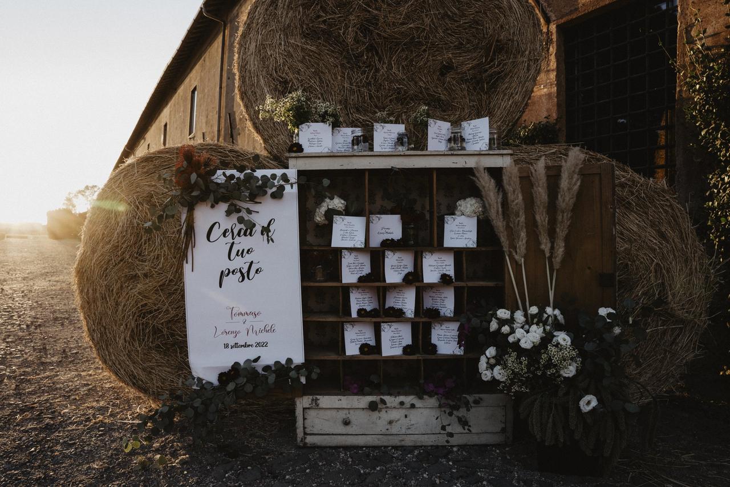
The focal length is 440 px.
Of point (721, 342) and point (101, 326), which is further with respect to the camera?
point (721, 342)

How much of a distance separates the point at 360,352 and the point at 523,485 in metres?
1.21

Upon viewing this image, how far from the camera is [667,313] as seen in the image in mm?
3080

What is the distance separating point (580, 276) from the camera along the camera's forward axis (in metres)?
2.77

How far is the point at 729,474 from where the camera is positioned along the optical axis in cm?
257

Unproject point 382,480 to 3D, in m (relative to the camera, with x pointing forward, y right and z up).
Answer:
(2.48, 0.10, -1.33)

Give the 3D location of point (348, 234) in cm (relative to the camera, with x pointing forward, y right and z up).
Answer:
(292, -11, 6)

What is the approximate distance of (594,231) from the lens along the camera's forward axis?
275cm

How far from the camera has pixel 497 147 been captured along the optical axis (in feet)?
10.0

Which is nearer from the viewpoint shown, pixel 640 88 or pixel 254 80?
pixel 254 80

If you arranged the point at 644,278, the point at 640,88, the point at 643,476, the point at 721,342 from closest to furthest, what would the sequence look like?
the point at 643,476, the point at 644,278, the point at 721,342, the point at 640,88

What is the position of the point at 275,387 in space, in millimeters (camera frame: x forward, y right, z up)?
(2850, -575, -926)

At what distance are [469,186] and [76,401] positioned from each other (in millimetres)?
3500

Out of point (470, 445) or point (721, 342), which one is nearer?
point (470, 445)

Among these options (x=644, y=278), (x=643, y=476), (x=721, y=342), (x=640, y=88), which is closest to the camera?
(x=643, y=476)

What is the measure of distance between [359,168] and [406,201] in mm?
571

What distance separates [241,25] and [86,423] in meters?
3.19

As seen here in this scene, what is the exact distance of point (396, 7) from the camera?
3572 millimetres

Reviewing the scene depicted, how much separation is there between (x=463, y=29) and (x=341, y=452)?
10.9ft

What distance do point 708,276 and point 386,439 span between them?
8.48 ft

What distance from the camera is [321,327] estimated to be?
10.9 feet

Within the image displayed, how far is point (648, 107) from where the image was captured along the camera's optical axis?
5.34m

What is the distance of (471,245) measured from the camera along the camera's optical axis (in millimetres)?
2951
